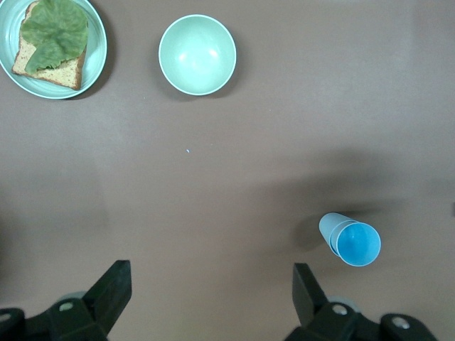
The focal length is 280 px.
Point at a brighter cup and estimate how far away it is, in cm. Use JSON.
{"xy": [354, 241], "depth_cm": 53.3}
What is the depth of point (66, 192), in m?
0.56
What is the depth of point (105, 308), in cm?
12.1
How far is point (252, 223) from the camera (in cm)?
59.2
